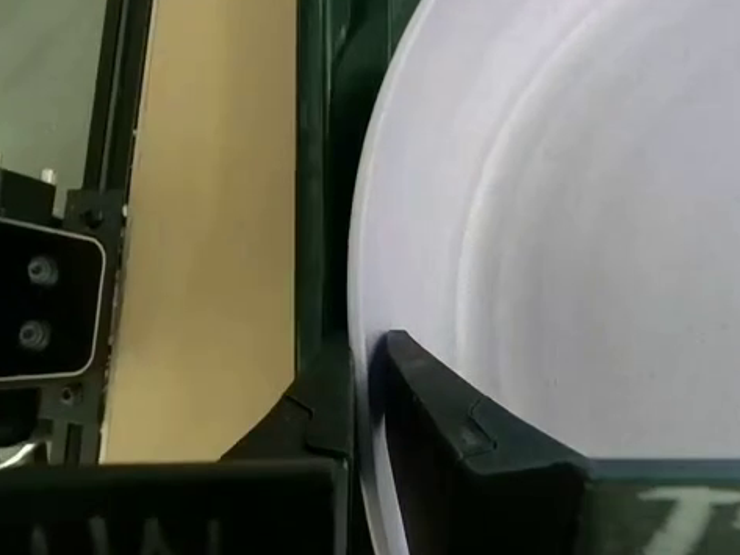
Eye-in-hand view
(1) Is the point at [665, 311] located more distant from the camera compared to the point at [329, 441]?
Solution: yes
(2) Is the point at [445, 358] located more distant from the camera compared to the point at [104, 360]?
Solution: no
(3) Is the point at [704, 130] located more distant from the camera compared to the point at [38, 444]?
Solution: no
